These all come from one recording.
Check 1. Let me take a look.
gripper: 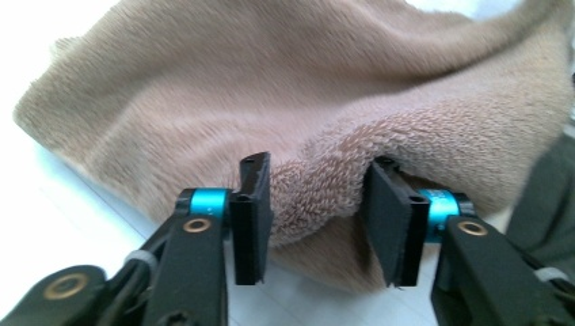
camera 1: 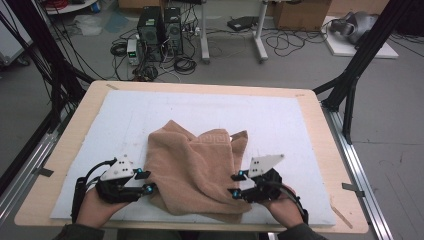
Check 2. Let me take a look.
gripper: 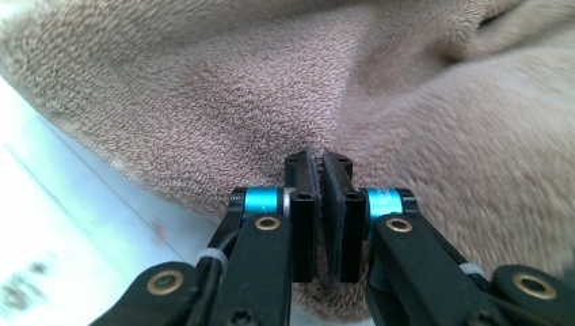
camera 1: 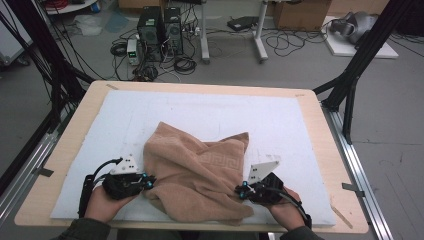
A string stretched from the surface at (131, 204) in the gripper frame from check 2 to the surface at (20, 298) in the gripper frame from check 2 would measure 52 millimeters.
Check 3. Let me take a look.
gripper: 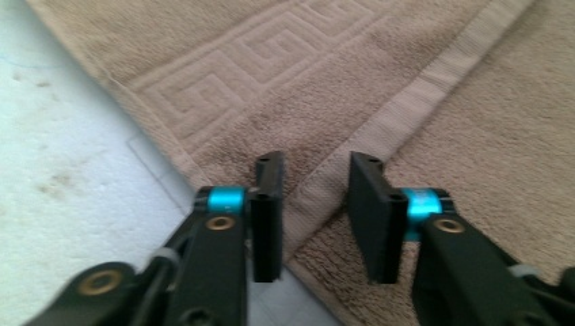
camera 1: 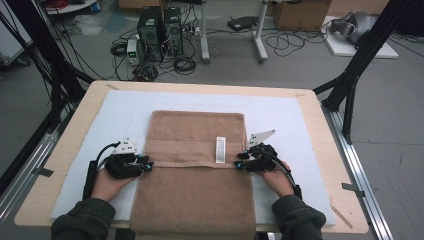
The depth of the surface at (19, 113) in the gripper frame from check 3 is 127 millimeters.
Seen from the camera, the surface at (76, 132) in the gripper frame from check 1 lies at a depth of 179 millimeters.
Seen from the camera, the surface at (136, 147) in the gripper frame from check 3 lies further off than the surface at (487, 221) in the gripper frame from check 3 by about 22 millimeters.
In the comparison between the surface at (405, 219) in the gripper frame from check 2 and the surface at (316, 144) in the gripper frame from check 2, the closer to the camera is the surface at (405, 219) in the gripper frame from check 2.
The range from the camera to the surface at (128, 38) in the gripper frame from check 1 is 169 millimeters.
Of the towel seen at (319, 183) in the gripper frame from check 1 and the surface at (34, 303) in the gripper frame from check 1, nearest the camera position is the surface at (34, 303) in the gripper frame from check 1.
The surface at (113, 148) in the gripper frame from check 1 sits 168 millimeters from the camera.
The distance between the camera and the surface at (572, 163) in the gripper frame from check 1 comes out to 286 millimeters.
